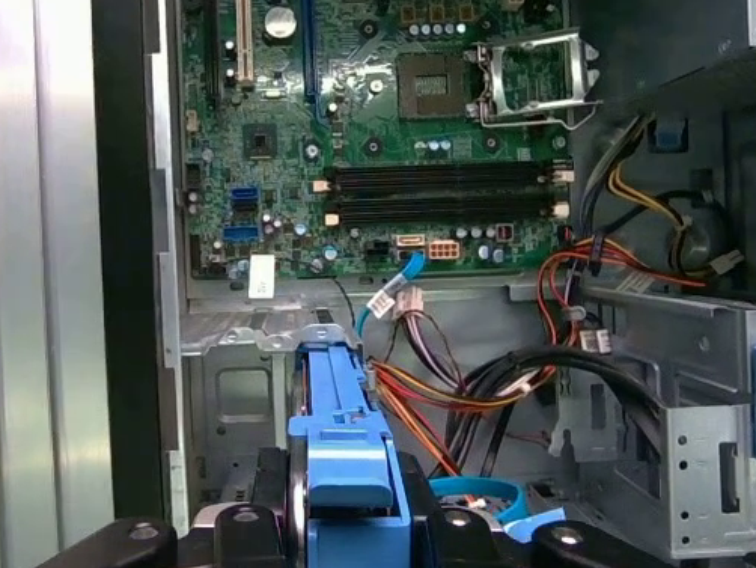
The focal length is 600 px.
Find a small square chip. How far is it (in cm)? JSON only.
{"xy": [428, 79], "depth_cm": 37.9}
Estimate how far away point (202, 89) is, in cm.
37.7
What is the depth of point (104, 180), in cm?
22.2
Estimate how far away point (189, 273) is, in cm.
37.8
